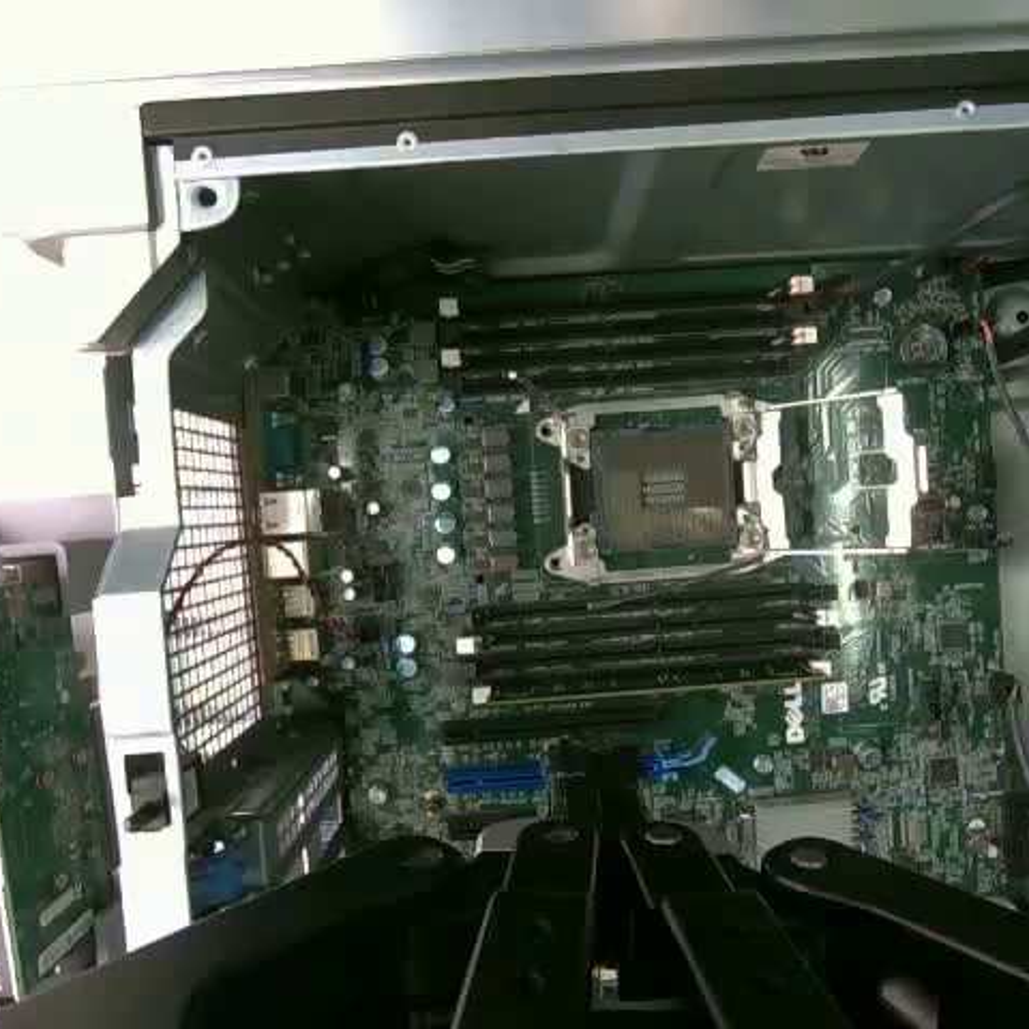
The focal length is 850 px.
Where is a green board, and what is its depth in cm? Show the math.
Pixel: (43, 755)
Opposite edges: (19, 586), (68, 952)
Size in pixels = √((68 − 19)² + (952 − 586)²) = 369 px
Physical size ≈ 14.2 cm
Depth = focal length × physical size ÷ size in pixels = 850 × 14.2 ÷ 369 = 32.7 cm
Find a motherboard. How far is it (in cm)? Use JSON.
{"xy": [667, 515], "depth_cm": 35.2}
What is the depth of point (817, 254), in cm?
34.3
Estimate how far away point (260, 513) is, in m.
0.321
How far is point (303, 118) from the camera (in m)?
0.203
